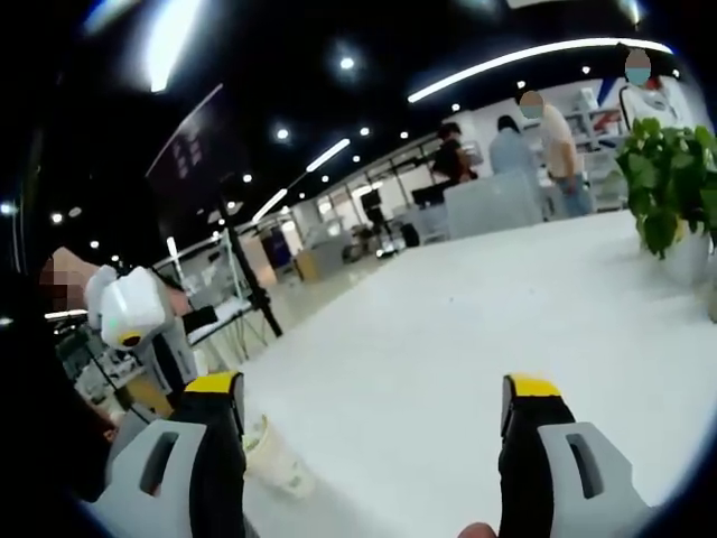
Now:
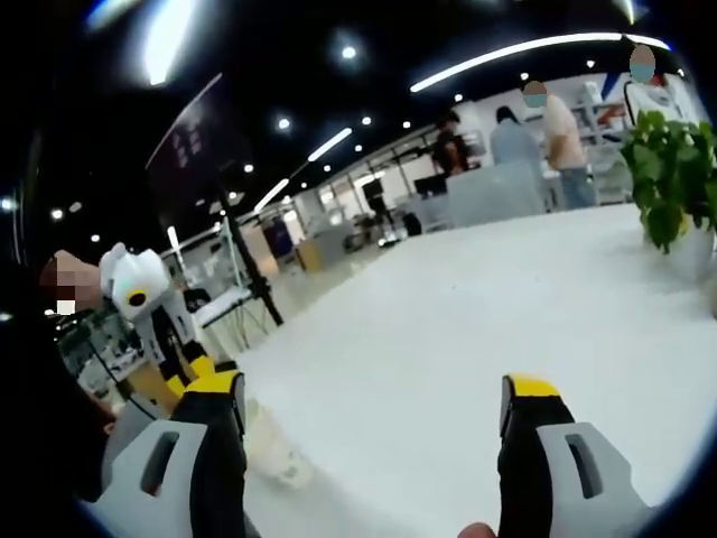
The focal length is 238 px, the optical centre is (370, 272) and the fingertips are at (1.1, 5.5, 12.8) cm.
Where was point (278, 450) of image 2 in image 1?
[282, 461]
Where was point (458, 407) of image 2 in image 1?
[457, 415]
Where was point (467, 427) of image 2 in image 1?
[466, 435]
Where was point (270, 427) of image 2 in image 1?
[274, 438]
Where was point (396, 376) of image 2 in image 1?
[395, 387]
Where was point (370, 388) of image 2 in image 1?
[370, 399]
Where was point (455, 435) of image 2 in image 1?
[454, 443]
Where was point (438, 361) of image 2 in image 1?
[437, 371]
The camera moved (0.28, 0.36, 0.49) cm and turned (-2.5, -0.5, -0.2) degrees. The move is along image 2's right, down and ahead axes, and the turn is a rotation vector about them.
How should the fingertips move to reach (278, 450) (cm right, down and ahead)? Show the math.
In image 1: (282, 461)
Lens distortion: too large to triangulate
Estimated depth ≈ 17.8 cm
Right of the camera ≈ -9.3 cm
Down from the camera ≈ 18.0 cm
From the fingertips = (right, down, depth) − fingertips = (-9.3, 18.0, 17.8) − (1.1, 5.5, 12.8) = (-10.4, 12.5, 5.0) cm
Between the fingers? no
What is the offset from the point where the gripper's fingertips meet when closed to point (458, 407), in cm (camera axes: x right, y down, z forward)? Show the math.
In image 1: (457, 415)
Lens distortion: too large to triangulate
Estimated depth ≈ 24.3 cm
Right of the camera ≈ 10.8 cm
Down from the camera ≈ 16.4 cm
From the fingertips = (right, down, depth) − fingertips = (10.8, 16.4, 24.3) − (1.1, 5.5, 12.8) = (9.7, 10.9, 11.5) cm
Between the fingers? no
